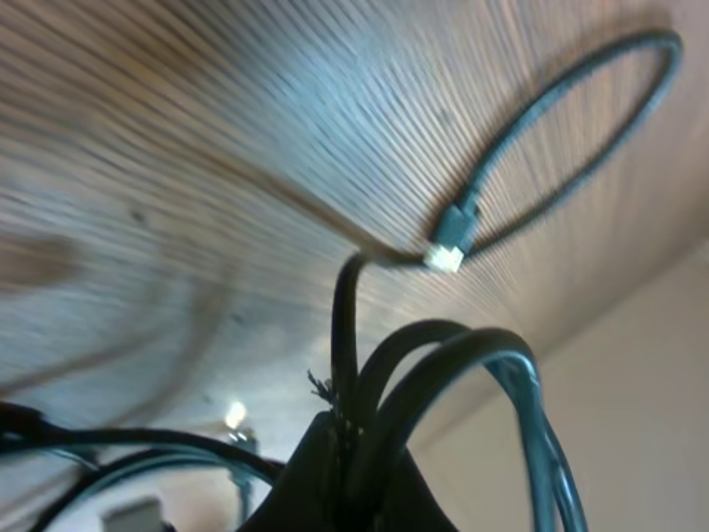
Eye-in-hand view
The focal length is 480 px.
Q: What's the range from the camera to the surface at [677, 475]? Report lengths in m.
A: 0.752
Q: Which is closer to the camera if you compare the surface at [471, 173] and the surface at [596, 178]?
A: surface at [471, 173]
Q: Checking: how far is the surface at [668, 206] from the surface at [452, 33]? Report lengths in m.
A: 0.391
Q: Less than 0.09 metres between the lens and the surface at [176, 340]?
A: no
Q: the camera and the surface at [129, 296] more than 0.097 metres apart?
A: yes
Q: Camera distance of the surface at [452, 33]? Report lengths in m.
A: 0.116
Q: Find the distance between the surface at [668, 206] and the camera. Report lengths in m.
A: 0.415
